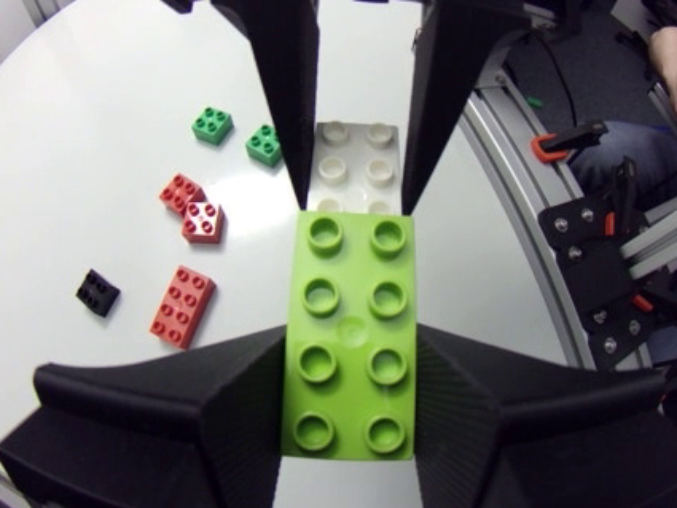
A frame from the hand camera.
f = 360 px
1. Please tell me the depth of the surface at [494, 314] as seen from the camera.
~0.298 meters
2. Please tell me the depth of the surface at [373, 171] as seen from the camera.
~0.121 meters
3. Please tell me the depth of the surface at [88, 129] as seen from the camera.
~0.356 meters
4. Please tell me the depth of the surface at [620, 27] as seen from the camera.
~1.776 meters
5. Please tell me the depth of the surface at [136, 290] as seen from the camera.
~0.293 meters
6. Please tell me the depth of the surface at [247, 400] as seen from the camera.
~0.061 meters
